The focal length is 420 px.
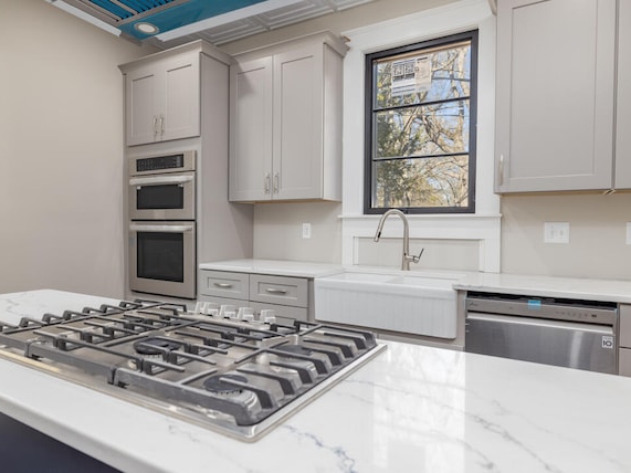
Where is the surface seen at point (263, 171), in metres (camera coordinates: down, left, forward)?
(-0.47, 0.38, 3.04)

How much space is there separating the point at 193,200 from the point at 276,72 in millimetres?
1082

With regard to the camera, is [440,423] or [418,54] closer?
[440,423]

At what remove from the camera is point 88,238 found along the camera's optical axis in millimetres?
3161

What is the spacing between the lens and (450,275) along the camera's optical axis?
7.89 ft

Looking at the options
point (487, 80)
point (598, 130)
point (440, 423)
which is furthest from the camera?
point (487, 80)

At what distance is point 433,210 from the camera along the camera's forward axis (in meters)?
2.79

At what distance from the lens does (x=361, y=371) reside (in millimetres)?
805

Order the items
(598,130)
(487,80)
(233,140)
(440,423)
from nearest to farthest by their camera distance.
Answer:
(440,423) → (598,130) → (487,80) → (233,140)

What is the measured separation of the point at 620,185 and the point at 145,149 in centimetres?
308

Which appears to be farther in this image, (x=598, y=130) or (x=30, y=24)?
(x=30, y=24)

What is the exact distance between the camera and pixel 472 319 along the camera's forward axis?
197 cm

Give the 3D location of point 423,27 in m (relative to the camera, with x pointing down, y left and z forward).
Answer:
(-1.38, -0.71, 2.77)

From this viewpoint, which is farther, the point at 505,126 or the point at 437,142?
the point at 437,142

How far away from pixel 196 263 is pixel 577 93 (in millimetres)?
2459

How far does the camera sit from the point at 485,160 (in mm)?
2585

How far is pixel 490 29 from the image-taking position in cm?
256

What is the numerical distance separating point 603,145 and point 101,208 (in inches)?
130

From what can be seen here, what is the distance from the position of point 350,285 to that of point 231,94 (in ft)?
6.01

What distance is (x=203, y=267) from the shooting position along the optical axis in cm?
290

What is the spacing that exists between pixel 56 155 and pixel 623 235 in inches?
142

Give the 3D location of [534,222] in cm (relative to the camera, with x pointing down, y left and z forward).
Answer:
(-8, -128, 248)

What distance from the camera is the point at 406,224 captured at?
2.61 metres
